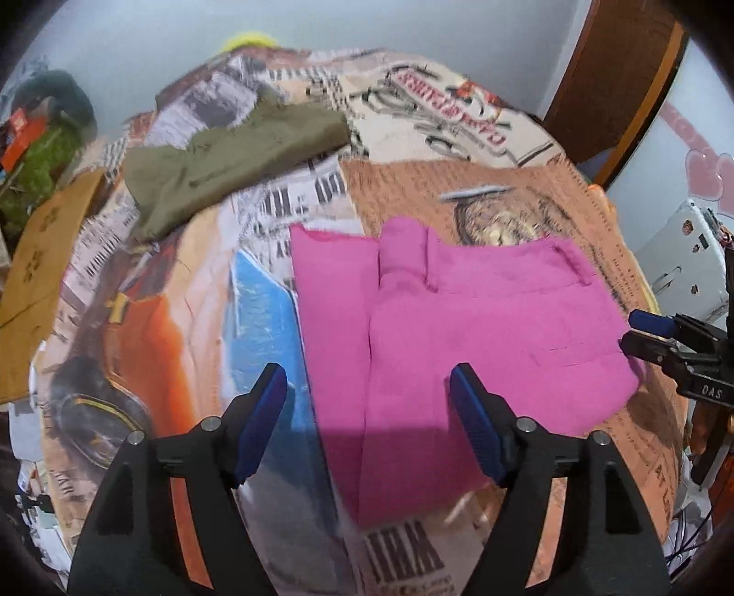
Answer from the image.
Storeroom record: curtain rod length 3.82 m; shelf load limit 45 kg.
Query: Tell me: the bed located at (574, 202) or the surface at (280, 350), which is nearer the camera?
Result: the surface at (280, 350)
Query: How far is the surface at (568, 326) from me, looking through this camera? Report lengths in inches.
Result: 6.5 in
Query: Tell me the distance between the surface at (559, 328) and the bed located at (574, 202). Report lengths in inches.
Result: 11.8 in
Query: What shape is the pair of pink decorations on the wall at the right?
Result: The decorations are heart-shaped.
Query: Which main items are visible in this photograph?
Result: Pink cloth, olive cloth, printed bedspread, cardboard, gripper jaws
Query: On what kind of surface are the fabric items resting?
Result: They are resting on a bed-like surface covered with a colourful printed sheet.
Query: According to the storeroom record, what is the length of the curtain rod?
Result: 3.82 m
